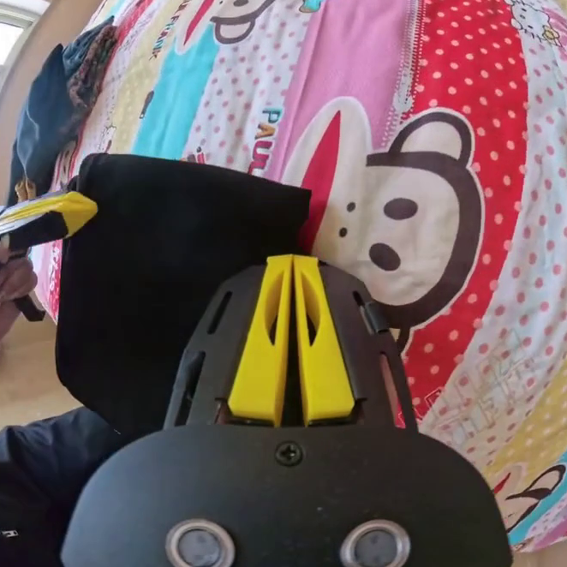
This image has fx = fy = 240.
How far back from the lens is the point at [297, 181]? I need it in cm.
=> 16.3 cm
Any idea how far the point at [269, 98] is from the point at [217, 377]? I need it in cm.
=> 20.6 cm
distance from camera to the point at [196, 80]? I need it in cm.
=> 18.6 cm
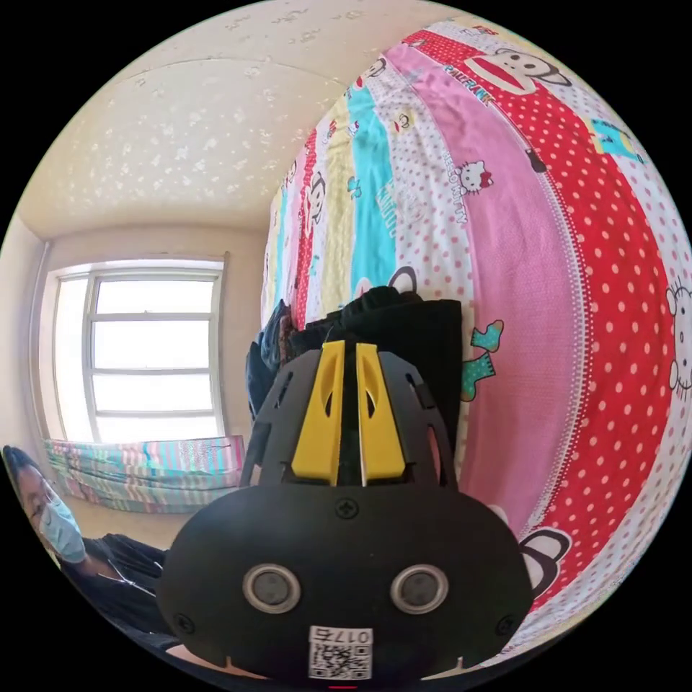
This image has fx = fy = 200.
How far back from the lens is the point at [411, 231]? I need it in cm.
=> 20.1 cm
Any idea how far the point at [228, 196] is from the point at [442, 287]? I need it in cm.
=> 129.4 cm
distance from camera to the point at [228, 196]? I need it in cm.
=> 82.8 cm
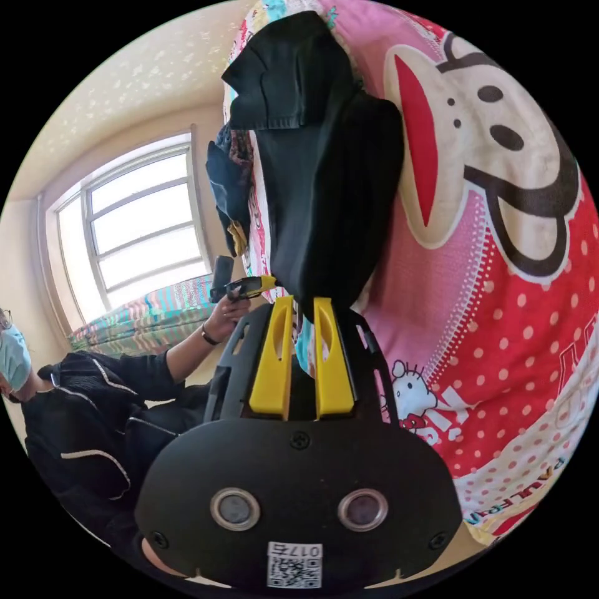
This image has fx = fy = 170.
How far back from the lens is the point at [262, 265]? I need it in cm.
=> 56.2 cm
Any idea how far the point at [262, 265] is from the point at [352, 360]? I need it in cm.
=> 53.0 cm
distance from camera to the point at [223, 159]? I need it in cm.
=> 35.8 cm
